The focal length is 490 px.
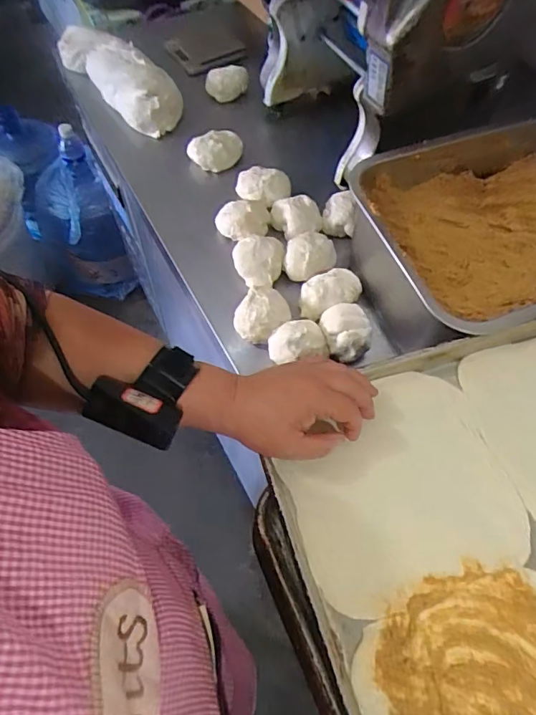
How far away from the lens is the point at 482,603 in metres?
0.39

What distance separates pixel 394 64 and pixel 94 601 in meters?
0.59

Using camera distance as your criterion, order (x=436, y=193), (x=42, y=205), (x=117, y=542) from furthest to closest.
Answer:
(x=42, y=205)
(x=436, y=193)
(x=117, y=542)

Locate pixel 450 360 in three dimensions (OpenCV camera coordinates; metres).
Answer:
(0.185, 0.003, 0.499)

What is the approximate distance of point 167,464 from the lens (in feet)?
4.25

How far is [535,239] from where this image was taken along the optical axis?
620mm

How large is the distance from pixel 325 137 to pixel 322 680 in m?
0.74

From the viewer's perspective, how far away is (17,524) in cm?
23.7

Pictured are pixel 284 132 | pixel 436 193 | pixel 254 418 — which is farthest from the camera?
pixel 284 132

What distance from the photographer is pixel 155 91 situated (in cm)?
76.2

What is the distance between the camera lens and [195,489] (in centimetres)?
128.9

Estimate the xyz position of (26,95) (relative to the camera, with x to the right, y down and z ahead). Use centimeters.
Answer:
(-67.5, -73.1, 137.2)

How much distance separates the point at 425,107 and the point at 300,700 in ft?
3.91

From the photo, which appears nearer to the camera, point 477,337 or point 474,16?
point 477,337

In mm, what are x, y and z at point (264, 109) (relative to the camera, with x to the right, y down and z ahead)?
(-7, -427, 845)

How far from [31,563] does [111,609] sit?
2.18 inches

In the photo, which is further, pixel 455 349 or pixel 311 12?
pixel 311 12

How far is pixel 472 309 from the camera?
549 millimetres

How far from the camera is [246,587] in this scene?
47.92 inches

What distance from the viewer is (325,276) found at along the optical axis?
649 mm

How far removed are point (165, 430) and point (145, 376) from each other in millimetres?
55

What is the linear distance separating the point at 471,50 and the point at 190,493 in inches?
43.26

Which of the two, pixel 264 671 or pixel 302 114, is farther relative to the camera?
pixel 264 671
